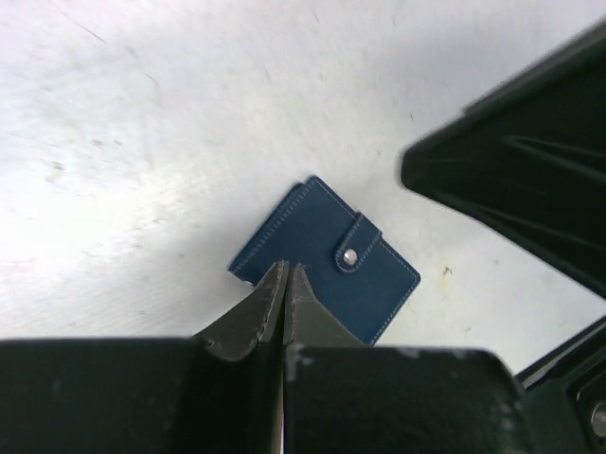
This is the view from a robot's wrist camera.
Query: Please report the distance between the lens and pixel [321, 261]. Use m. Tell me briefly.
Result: The photo places pixel [321, 261] at a depth of 0.229 m.
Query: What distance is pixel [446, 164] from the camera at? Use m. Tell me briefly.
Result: Pixel [446, 164] sits 0.103 m from the camera.
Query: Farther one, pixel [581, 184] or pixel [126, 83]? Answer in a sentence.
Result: Between pixel [581, 184] and pixel [126, 83], the one lying at greater depth is pixel [126, 83].
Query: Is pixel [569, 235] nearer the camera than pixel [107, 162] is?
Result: yes
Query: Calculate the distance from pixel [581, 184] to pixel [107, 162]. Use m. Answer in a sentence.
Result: Taking depth into account, pixel [581, 184] and pixel [107, 162] are 0.217 m apart.
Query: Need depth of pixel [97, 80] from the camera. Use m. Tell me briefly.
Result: The distance from the camera to pixel [97, 80] is 0.208 m.
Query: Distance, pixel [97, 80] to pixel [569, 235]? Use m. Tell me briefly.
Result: The distance of pixel [97, 80] from pixel [569, 235] is about 0.232 m.
